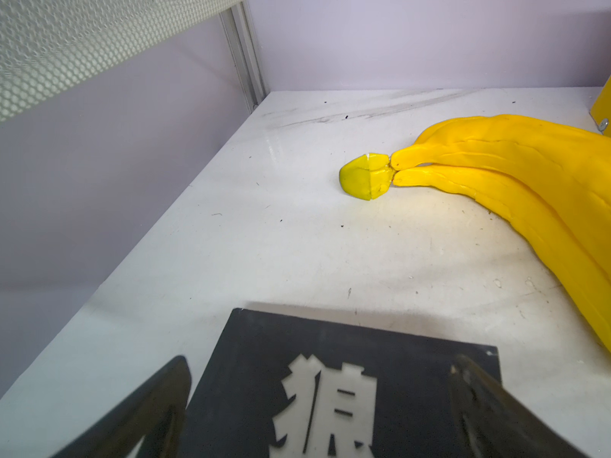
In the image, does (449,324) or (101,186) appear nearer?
(449,324)

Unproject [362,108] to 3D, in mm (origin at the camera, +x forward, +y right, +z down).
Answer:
(340, 78, -151)

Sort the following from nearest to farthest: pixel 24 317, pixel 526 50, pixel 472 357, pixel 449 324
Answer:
1. pixel 472 357
2. pixel 449 324
3. pixel 24 317
4. pixel 526 50

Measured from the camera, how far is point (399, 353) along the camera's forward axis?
0.125 meters

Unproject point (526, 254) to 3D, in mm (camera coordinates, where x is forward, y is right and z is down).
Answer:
(167, 153, 17)

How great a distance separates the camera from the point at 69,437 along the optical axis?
0.514 ft

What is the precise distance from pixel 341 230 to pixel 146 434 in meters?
0.167

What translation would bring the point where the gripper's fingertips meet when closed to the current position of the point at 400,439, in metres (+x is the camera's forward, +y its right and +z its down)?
(0.011, 0.033, 0.033)

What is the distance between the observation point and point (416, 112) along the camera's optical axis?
0.312 m

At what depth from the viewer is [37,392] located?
7.06 inches

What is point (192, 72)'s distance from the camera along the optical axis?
1.112ft

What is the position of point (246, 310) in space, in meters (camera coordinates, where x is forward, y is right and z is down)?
(0.165, -0.036, 0.048)

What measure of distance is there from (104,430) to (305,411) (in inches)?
3.30

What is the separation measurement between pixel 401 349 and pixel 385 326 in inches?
1.31

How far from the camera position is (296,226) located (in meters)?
0.228

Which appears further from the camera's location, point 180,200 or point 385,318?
point 180,200

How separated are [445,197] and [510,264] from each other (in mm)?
71

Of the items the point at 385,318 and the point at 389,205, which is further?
the point at 389,205

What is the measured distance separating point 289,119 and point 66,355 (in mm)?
316

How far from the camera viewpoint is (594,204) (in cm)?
11.2

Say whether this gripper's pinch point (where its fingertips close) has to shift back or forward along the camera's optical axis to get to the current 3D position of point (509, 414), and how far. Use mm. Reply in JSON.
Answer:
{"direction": "back", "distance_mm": 30}

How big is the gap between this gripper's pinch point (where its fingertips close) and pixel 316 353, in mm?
44

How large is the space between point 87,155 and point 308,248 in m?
0.214

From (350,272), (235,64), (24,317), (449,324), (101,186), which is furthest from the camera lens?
(235,64)

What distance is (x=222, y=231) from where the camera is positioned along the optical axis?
0.243m

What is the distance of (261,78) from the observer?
45.4cm

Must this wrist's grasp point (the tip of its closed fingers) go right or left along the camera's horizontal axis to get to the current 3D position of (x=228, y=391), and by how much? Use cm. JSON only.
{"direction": "left", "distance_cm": 4.6}
